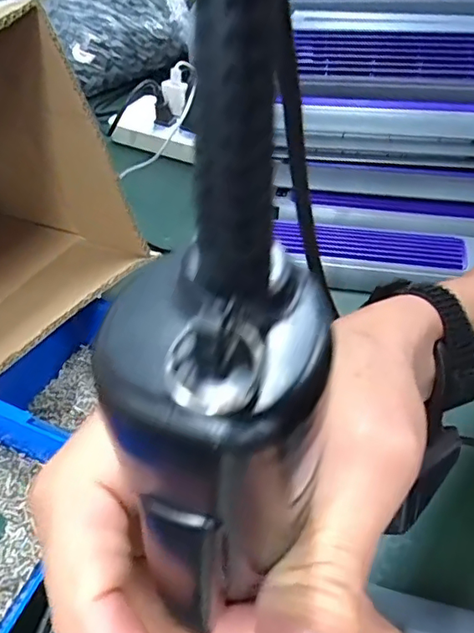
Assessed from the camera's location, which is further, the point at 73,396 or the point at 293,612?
the point at 73,396

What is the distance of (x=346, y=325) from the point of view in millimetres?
180

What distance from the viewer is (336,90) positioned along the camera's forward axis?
56.6 centimetres

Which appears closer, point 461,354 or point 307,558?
point 307,558

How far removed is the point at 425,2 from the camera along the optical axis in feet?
1.918

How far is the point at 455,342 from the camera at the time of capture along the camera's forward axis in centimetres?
21.8

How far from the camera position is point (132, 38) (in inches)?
32.29

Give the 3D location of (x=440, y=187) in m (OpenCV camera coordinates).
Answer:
(0.221, -0.140, 0.560)

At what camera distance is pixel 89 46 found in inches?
31.52

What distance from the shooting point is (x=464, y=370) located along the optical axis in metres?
0.219

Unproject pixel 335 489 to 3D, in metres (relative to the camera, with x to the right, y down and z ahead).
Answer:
(0.023, 0.040, 0.126)

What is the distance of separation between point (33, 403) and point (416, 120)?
0.457m

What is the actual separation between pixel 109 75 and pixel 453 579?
806mm

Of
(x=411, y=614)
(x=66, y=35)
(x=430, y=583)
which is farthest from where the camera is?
(x=66, y=35)

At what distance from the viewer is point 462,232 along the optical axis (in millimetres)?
562

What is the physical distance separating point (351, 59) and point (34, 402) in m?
0.464

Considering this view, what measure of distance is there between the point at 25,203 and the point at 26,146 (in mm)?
96

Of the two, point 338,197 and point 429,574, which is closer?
point 429,574

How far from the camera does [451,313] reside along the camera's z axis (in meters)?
0.219

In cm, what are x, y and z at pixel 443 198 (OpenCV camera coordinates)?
(22.4, -12.7, 56.0)

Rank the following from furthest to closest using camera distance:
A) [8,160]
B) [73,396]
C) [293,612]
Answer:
[8,160] > [73,396] > [293,612]

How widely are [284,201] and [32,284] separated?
10.92 inches

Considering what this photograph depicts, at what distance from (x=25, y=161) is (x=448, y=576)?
482 millimetres
